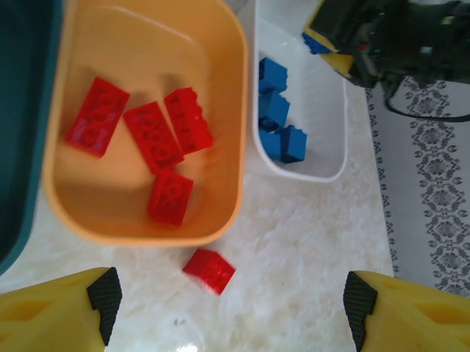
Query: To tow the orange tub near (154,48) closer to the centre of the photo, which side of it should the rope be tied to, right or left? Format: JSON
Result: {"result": "right"}
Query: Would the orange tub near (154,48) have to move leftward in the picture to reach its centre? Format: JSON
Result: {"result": "no"}
